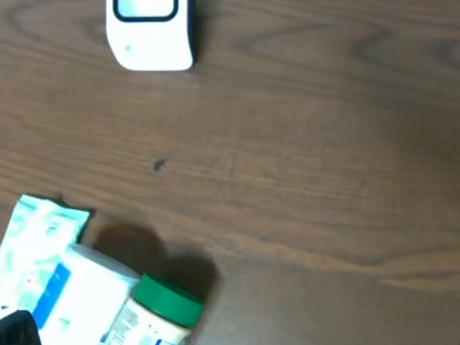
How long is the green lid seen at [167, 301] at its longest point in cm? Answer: 6.5
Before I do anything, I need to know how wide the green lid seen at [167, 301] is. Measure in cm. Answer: 2.8
